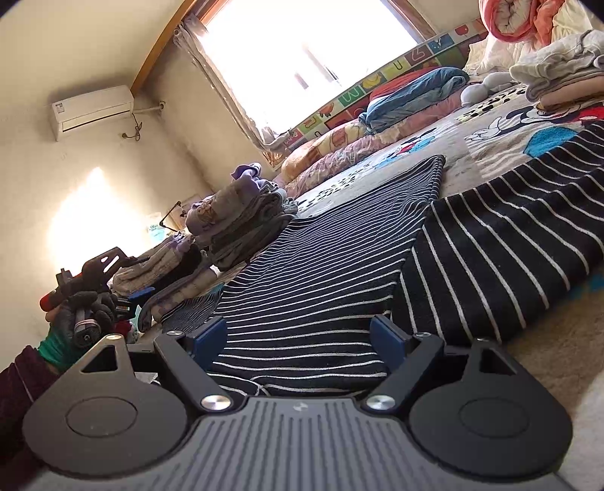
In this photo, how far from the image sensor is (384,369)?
0.349 ft

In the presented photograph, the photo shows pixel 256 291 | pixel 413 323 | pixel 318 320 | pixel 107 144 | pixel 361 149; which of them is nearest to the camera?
pixel 413 323

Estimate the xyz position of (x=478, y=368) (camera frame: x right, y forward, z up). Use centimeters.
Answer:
(5.1, 6.4, -3.2)

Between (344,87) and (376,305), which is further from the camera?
(344,87)

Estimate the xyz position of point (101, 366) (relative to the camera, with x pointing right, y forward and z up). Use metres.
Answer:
(-0.063, 0.068, -0.036)

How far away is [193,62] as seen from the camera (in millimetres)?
1781

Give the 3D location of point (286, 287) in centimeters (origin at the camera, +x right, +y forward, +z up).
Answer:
(-1.2, 27.3, -3.2)

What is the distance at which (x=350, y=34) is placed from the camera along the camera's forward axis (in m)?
1.418

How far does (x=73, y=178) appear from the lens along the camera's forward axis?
155.7cm

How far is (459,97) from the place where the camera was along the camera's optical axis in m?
0.912

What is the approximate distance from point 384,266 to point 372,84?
5.483ft

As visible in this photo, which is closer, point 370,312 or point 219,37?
point 370,312

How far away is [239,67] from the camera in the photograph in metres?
1.789

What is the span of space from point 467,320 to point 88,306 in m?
0.399

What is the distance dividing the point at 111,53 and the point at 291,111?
5.473ft

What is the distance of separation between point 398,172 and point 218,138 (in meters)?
2.114

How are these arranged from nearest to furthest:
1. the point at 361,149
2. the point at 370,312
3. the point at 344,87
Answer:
the point at 370,312, the point at 361,149, the point at 344,87

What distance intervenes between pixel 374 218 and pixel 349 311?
0.149 meters

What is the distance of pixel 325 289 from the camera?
0.708 feet

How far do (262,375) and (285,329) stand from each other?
0.048m

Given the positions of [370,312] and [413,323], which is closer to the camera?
[413,323]

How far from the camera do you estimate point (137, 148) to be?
2.064m

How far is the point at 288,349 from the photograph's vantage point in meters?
0.170
